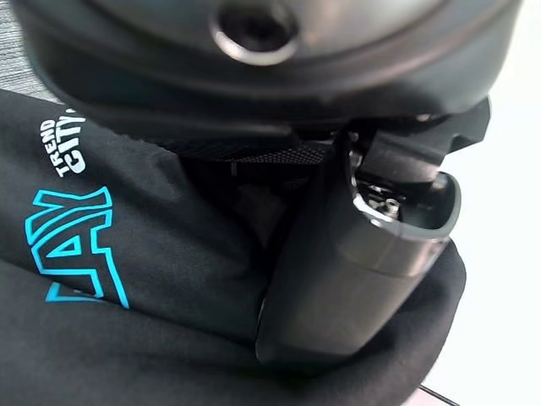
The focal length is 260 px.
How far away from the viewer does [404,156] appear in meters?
0.06

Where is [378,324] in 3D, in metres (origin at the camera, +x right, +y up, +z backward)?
(0.030, -0.035, -0.080)

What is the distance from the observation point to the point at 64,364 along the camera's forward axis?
99 mm

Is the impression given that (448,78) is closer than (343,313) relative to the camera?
Yes

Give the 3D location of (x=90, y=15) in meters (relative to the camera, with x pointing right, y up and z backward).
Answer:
(-0.031, 0.032, -0.041)

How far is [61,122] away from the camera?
15.9 cm

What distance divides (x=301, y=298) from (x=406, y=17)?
0.07 meters

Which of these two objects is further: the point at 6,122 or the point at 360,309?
the point at 6,122

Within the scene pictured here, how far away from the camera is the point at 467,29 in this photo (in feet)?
0.14

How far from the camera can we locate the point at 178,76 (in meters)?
0.05

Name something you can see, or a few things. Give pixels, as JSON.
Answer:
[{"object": "black garment", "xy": [127, 279]}]

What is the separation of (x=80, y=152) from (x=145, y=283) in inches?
3.69

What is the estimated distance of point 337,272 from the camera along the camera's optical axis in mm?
71

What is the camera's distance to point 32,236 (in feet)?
0.40

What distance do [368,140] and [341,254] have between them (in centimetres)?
3.0

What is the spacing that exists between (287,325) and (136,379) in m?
0.06

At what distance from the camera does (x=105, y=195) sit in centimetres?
13.0
